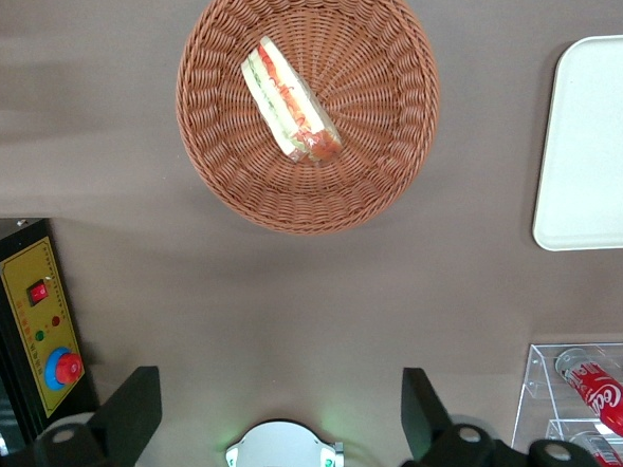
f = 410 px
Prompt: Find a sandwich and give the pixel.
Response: (290, 100)

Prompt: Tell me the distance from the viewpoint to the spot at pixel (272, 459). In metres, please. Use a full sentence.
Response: The z-distance from the camera to the spot at pixel (272, 459) is 0.609 m.

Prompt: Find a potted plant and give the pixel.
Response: I don't see the potted plant anywhere in the frame.

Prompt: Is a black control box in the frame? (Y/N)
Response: Y.

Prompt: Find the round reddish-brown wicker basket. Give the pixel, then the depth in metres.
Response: (380, 163), 0.511 m

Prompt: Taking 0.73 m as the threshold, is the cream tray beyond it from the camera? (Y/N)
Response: N.

